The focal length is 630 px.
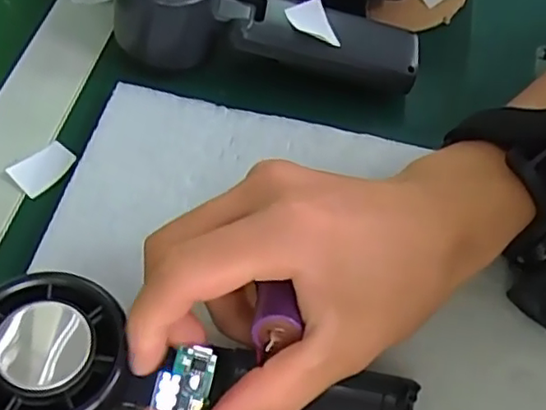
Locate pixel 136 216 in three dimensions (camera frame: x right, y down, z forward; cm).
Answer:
(-6.3, 0.5, 29.2)

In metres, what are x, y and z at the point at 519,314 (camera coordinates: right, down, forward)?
(0.110, 0.049, 0.278)

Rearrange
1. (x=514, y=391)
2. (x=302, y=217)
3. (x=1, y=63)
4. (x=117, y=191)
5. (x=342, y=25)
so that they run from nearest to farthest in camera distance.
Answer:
(x=302, y=217)
(x=514, y=391)
(x=117, y=191)
(x=342, y=25)
(x=1, y=63)

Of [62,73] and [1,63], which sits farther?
[1,63]

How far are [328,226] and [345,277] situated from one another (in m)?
0.017

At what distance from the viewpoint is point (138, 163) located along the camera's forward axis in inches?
12.11

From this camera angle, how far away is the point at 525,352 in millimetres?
269

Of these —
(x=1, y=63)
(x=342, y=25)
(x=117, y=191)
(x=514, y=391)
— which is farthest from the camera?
(x=1, y=63)

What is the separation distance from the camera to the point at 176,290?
0.190m

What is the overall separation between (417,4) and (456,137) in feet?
0.494

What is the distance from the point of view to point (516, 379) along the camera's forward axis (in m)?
0.264

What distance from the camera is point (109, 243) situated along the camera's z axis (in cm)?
28.4

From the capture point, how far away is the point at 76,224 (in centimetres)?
28.5

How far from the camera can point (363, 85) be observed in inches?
13.47

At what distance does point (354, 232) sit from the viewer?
7.84 inches

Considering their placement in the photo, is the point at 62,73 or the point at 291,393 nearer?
the point at 291,393

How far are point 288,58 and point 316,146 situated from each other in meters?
0.053

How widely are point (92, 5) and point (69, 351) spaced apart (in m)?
0.242

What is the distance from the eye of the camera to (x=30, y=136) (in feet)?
1.069

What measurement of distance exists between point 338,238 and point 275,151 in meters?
0.131

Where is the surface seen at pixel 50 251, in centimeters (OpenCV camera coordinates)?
(-9.9, 2.1, 28.1)

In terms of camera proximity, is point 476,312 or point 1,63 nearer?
point 476,312

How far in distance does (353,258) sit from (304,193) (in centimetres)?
2.6
